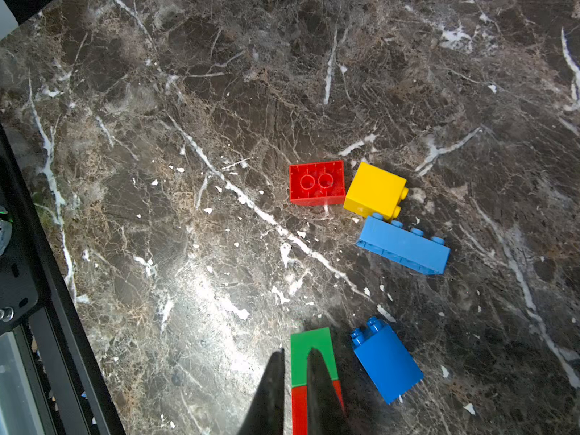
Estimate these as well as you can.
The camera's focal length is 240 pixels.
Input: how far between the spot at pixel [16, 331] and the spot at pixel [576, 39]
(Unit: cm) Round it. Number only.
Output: 61
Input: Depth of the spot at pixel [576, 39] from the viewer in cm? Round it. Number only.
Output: 23
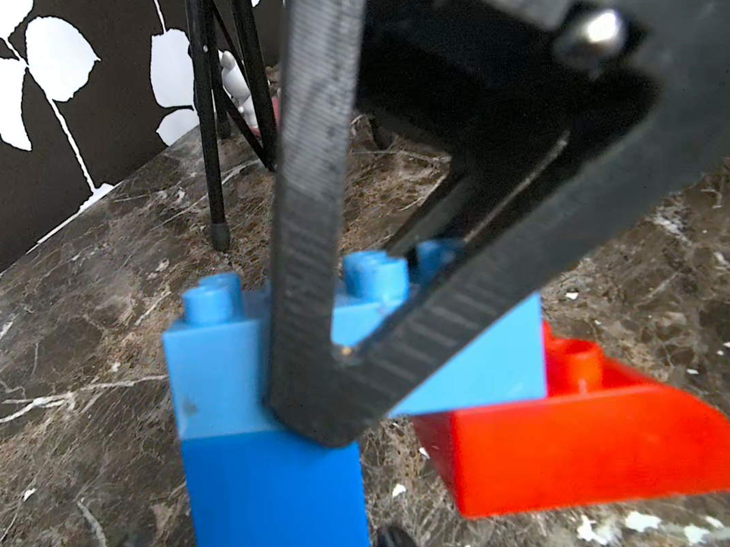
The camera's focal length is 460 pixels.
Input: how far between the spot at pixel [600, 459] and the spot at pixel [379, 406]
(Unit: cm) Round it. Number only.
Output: 4
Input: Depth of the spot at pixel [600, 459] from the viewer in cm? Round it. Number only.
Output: 9
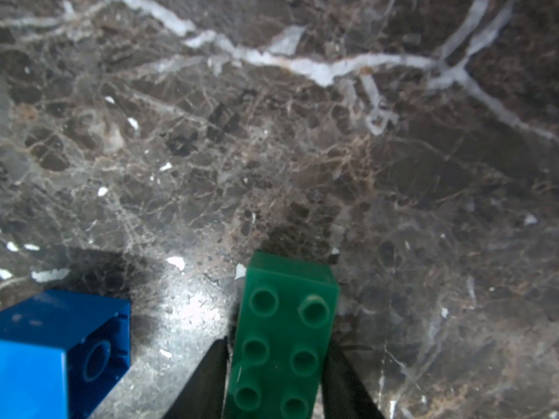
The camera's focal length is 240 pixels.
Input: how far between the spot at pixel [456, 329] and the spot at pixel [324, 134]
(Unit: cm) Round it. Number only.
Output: 9
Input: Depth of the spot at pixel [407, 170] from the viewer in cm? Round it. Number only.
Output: 9
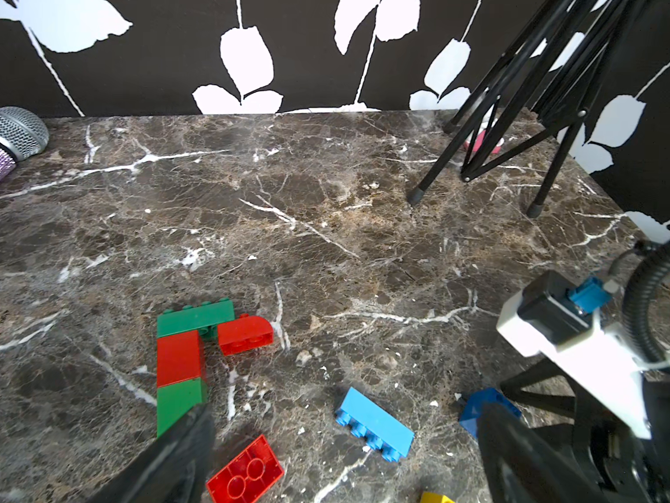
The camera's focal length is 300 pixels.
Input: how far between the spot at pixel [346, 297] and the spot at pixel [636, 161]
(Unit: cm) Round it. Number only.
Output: 64
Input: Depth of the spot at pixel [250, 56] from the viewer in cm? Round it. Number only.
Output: 45
